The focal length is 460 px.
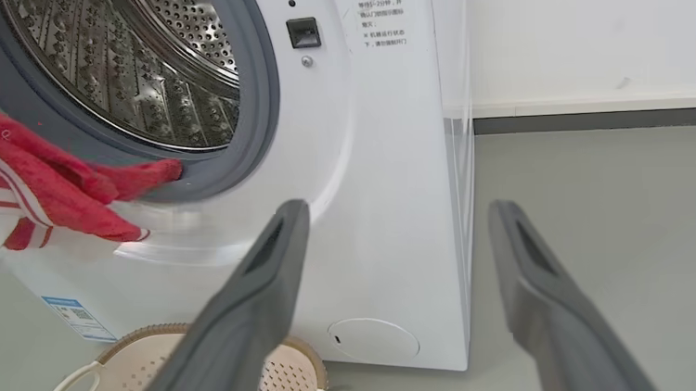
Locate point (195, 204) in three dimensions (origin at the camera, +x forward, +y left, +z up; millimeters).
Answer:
(508, 164, -9)

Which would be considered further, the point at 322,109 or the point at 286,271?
the point at 322,109

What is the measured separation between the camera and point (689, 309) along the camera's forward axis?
1.952 feet

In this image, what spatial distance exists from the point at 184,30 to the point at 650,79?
2.934ft

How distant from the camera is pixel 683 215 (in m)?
0.720

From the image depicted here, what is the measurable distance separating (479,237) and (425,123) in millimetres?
465

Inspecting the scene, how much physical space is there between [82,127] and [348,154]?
0.361m

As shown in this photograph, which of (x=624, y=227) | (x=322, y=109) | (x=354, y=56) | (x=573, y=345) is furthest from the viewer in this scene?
(x=624, y=227)

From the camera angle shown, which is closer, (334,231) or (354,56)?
(354,56)

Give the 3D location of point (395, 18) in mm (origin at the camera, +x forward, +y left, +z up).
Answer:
(301, -32, 118)

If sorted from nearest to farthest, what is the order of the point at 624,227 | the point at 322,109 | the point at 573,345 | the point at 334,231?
the point at 573,345 < the point at 322,109 < the point at 334,231 < the point at 624,227

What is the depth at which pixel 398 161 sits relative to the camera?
0.378 meters

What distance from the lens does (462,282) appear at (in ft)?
1.583

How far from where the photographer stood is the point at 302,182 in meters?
0.447

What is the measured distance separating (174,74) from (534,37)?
2.223 ft

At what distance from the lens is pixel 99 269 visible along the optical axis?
0.598m

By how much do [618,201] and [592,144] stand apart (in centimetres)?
18.5

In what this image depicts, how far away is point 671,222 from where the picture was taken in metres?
0.715

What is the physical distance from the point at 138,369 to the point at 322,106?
1.466ft

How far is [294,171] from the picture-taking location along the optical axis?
44.2cm

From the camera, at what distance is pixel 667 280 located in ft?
2.095

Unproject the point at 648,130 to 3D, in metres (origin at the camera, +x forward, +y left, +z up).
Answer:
(0.907, -0.638, 0.140)

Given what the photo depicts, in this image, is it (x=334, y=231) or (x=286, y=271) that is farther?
(x=334, y=231)
